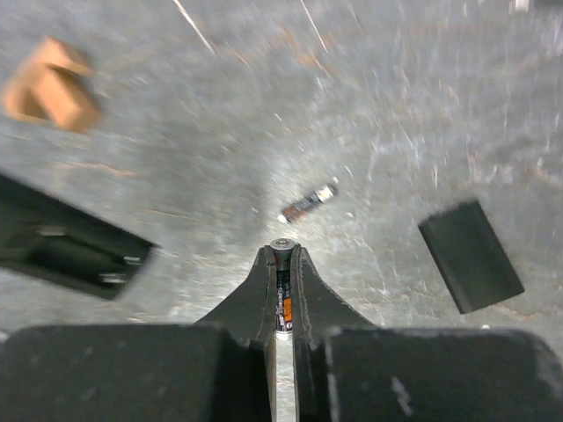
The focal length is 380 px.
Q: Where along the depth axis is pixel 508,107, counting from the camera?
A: Approx. 23.0 cm.
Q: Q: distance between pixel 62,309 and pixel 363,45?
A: Approx. 33.5 cm.
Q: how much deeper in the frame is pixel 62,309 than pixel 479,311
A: Approx. 10.7 cm.
